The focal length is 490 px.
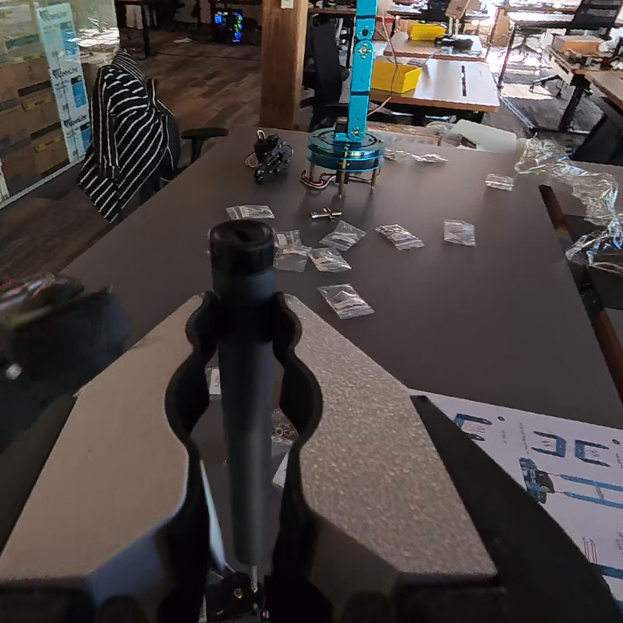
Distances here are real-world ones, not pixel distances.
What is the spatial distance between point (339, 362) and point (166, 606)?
23.3cm

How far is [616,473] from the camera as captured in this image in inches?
15.15

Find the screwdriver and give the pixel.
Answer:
(244, 363)

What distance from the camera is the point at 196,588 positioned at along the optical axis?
26.3cm

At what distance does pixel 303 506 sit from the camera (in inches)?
2.82

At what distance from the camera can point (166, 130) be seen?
6.681 ft

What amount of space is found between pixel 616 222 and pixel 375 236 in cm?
31.5

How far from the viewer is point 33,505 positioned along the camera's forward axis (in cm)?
6.7

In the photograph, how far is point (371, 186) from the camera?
818 mm

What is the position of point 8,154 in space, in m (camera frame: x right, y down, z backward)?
(-2.007, -1.025, -3.018)

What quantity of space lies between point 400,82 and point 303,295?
8.294 ft

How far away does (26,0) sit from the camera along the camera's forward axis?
9.781 feet

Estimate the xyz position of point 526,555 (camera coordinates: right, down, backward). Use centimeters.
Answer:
(2.8, 3.3, -6.8)

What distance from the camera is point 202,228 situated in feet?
2.162
